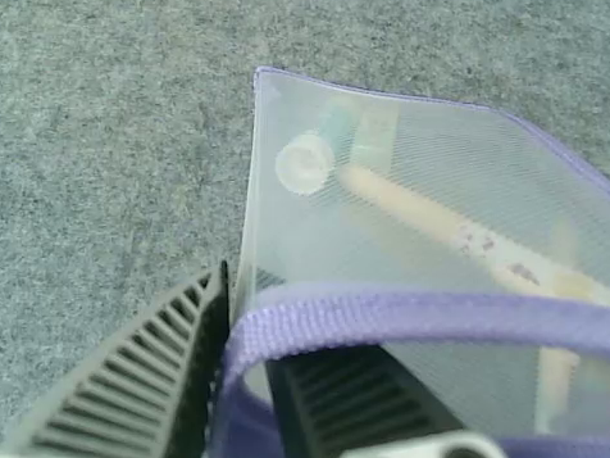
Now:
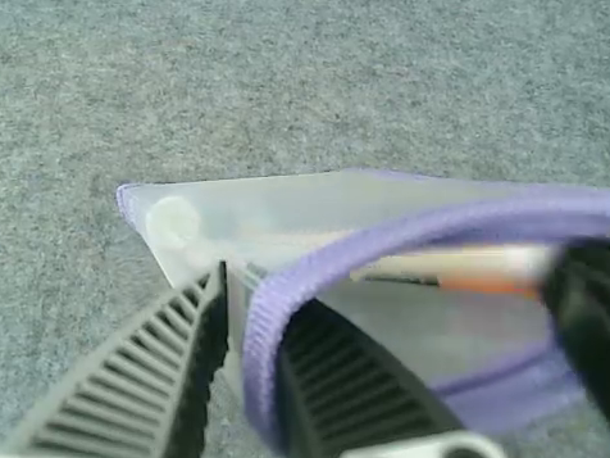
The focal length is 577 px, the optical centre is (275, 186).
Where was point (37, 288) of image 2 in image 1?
[129, 219]
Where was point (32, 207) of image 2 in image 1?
[129, 131]
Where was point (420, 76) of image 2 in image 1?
[573, 33]
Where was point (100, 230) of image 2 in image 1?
[198, 165]
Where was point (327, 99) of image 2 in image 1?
[460, 49]
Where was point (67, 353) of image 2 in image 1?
[154, 292]
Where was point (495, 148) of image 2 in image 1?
out of view
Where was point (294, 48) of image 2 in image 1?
out of view
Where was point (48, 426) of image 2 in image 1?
on the gripper
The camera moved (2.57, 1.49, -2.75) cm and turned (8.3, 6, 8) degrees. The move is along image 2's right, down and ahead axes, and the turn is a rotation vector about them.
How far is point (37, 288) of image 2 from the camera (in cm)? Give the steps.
In image 1: (129, 219)
Lens distortion: small
Without the rotation = (129, 219) rotated by (-8.3, -6, -8) degrees = (71, 332)
Parallax in y = 332 - 288 = 44 px
Pixels from centre = 332 - 186 = 146 px
Depth = (focal length · move down - pixels from centre · move ahead) / parallax = (577 · 1.49 - 146 · (-2.75)) / 44 = (859.73 - (-401.5)) / 44 = 1261.23 / 44 = 28.7 cm
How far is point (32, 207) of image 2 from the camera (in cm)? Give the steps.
In image 1: (129, 131)
Lens distortion: small
Without the rotation = (129, 131) rotated by (-8.3, -6, -8) degrees = (62, 240)
Parallax in y = 240 - 207 = 33 px
Pixels from centre = 240 - 186 = 54 px
Depth = (focal length · move down - pixels from centre · move ahead) / parallax = (577 · 1.49 - 54 · (-2.75)) / 33 = (859.73 - (-148.5)) / 33 = 1008.23 / 33 = 30.6 cm
